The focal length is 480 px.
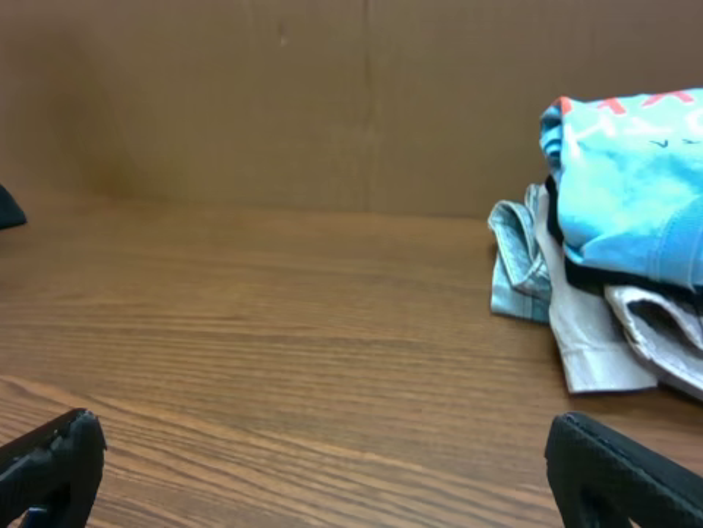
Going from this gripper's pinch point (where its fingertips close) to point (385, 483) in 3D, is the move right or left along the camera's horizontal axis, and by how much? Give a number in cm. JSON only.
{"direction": "right", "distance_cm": 2.7}

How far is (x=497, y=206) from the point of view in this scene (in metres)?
0.526

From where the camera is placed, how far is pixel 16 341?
0.419 meters

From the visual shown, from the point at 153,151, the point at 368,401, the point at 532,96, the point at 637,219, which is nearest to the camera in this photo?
the point at 637,219

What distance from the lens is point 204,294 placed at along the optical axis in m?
0.480

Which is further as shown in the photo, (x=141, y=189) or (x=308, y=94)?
(x=141, y=189)

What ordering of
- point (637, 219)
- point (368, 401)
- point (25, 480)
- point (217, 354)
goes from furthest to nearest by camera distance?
1. point (217, 354)
2. point (368, 401)
3. point (637, 219)
4. point (25, 480)

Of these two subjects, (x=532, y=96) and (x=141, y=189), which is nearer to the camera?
(x=532, y=96)

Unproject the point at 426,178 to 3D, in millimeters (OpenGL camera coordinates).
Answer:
(93, 107, -598)

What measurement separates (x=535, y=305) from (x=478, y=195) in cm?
21.5

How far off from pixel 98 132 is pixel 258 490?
59.2cm

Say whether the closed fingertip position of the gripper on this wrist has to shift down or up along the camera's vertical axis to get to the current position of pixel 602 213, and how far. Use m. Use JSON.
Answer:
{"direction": "up", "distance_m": 0.068}

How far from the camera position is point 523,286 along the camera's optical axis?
0.407 metres

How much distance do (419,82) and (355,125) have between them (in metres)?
0.091

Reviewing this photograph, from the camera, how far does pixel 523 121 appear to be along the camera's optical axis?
536 millimetres

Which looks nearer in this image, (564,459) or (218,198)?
(564,459)

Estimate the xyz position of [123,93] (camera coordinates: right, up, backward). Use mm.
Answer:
(-309, 232, -624)

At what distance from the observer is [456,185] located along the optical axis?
0.596 m

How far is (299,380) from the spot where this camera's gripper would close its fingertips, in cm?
28.4

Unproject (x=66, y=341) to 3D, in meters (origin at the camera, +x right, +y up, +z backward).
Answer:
(-0.261, -0.070, -0.418)

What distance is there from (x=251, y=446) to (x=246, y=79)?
1.440 feet

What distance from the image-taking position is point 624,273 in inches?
12.66

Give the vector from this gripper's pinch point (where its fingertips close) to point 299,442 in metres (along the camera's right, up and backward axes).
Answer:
(-0.030, -0.086, -0.225)

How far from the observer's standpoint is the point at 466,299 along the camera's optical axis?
459mm

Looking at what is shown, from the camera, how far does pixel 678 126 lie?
33.8 cm

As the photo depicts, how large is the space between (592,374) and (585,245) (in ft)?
0.288

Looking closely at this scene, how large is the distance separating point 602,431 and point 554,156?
34.9cm
